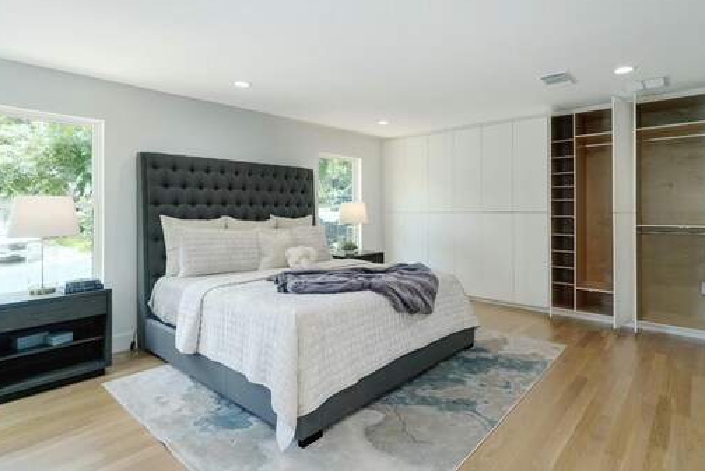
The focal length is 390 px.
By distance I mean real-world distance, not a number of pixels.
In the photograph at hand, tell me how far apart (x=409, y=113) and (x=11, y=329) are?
12.9 ft

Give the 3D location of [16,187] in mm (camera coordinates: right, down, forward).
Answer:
(-2567, -373, 3051)

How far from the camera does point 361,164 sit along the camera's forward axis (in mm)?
5777

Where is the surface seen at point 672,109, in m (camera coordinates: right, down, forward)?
(3.32, -1.31, 3.88)

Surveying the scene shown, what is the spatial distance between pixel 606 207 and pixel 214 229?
4.23 meters

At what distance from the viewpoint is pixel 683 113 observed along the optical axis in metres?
3.83

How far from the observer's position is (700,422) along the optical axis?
7.48ft

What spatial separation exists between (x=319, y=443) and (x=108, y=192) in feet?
8.88

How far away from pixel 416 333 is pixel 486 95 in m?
2.41

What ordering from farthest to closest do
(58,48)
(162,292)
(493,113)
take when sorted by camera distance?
(493,113) → (162,292) → (58,48)

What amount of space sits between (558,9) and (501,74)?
1076 mm

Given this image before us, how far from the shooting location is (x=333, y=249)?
5101 mm

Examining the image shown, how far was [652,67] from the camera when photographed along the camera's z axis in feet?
9.73

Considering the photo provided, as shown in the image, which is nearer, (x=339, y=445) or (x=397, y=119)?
(x=339, y=445)

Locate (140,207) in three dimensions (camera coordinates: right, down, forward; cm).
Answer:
(-186, -26, 350)

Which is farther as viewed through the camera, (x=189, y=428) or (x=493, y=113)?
(x=493, y=113)

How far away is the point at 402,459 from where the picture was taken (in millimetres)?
2000

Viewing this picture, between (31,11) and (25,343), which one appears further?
(25,343)

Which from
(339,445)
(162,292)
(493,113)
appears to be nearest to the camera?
(339,445)

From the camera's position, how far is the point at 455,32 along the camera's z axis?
233 centimetres

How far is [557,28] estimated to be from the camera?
2267 mm

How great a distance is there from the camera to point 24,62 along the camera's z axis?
291 centimetres

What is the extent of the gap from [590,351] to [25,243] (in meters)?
4.71
